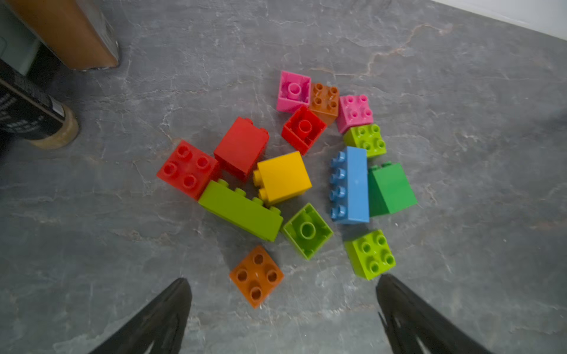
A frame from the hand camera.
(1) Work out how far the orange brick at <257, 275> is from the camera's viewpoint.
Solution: 6.0 inches.
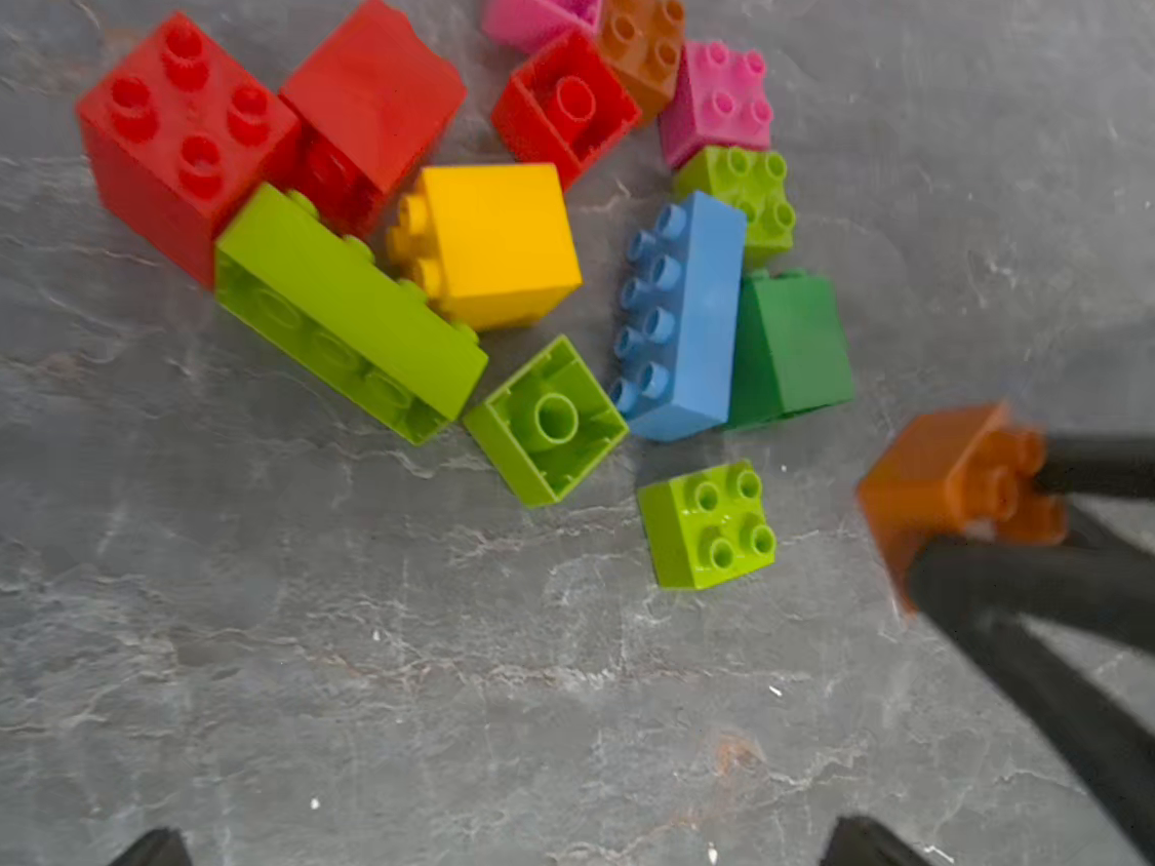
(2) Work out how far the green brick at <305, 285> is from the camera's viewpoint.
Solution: 6.1 inches.
